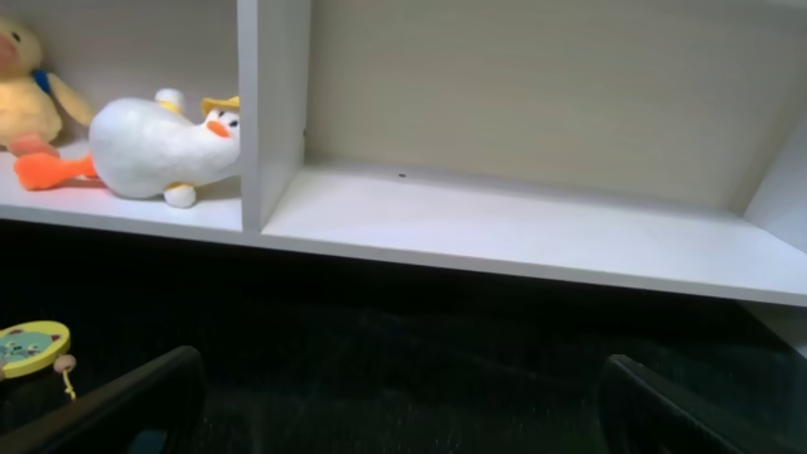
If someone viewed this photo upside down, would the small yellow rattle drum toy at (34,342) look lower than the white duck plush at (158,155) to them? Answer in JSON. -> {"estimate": "no"}
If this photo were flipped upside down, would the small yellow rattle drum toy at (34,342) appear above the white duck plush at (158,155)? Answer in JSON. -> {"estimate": "yes"}
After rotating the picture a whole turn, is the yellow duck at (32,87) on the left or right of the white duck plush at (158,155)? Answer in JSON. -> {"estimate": "left"}
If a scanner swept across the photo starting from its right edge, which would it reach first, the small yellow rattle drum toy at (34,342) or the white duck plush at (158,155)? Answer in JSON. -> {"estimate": "the white duck plush"}
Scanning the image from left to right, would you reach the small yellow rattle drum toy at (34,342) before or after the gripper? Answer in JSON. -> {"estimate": "before"}
